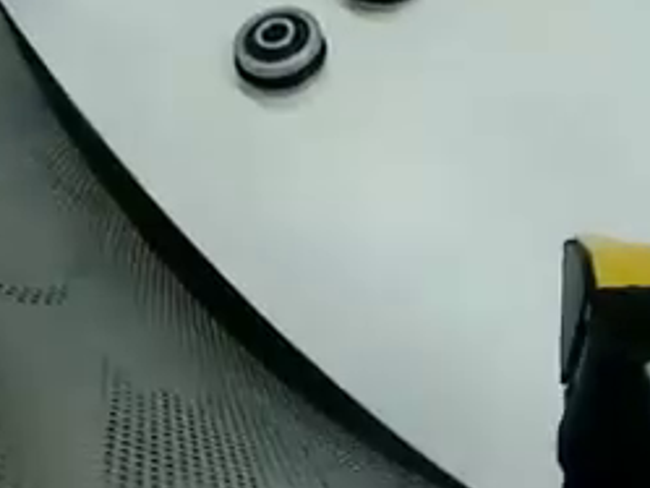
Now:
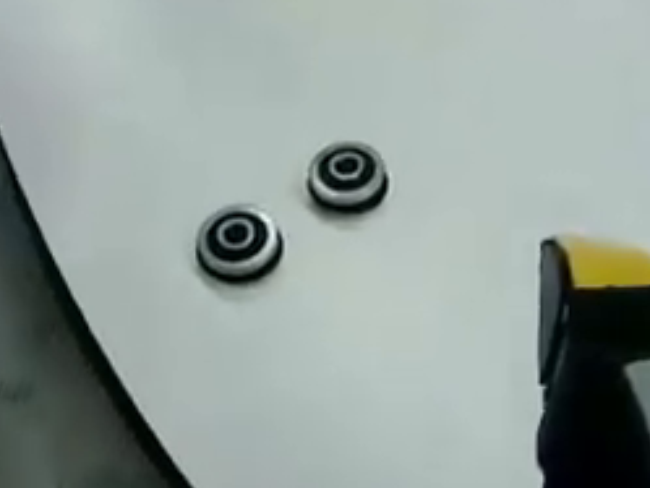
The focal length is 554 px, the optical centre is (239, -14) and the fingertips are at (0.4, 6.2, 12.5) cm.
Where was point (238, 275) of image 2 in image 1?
[279, 78]
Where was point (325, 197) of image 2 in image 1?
out of view
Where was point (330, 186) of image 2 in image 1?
out of view
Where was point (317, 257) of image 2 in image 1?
[356, 52]
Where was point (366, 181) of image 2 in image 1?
out of view
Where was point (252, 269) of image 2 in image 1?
[293, 69]
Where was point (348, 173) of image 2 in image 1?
out of view
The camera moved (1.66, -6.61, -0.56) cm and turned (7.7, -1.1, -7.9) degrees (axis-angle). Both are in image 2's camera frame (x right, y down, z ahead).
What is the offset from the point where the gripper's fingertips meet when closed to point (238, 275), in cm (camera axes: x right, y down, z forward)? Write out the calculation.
In image 1: (279, 78)
Lens distortion: too large to triangulate
Depth by eye ≈ 24.7 cm
Right of the camera ≈ 0.0 cm
Down from the camera ≈ 14.3 cm
From the fingertips = (right, down, depth) − fingertips = (0.0, 14.3, 24.7) − (0.4, 6.2, 12.5) = (-0.4, 8.1, 12.2) cm
Between the fingers? no
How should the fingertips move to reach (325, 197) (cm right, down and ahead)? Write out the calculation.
In image 1: out of view, so can't triangulate
Depth by eye ≈ 27.6 cm
Right of the camera ≈ 4.5 cm
Down from the camera ≈ 11.2 cm
From the fingertips = (right, down, depth) − fingertips = (4.5, 11.2, 27.6) − (0.4, 6.2, 12.5) = (4.1, 5.0, 15.1) cm
Between the fingers? no
